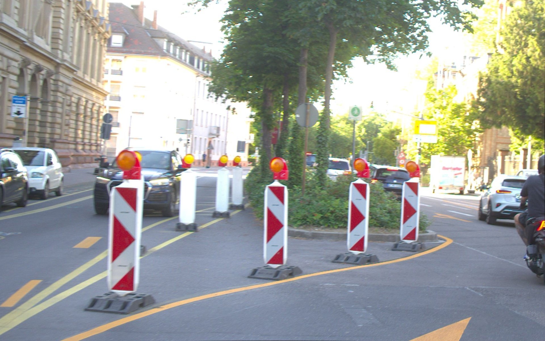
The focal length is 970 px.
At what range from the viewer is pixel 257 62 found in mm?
32270

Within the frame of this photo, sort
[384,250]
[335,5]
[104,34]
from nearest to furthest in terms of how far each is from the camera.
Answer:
[384,250], [335,5], [104,34]

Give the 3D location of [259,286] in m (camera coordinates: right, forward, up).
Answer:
(-0.14, 11.47, -1.39)

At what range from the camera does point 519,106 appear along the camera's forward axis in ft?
188

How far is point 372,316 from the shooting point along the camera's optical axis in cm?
956

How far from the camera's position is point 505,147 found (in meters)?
75.5

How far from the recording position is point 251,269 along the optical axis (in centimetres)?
1278

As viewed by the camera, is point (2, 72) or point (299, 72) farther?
point (2, 72)

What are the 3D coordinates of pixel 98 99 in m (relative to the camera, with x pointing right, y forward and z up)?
(-11.99, 67.72, 4.68)

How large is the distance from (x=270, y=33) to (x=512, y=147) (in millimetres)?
37636

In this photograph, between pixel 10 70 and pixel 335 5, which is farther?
pixel 10 70

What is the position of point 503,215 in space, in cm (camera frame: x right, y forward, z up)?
(652, 2724, -135)

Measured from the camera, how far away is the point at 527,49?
56476 millimetres

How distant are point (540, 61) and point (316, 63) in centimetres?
2798

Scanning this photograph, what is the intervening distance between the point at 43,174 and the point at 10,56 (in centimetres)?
995

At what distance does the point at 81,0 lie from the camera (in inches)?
2063

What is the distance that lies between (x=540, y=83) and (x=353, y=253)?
43663mm

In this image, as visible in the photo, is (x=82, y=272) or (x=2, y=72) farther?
(x=2, y=72)

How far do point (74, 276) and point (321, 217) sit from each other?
857cm

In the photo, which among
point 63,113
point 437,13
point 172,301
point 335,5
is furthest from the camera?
point 63,113

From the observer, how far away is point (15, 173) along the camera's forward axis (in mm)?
23007

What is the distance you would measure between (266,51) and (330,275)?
19.9 m

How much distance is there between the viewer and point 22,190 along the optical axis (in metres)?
23.4
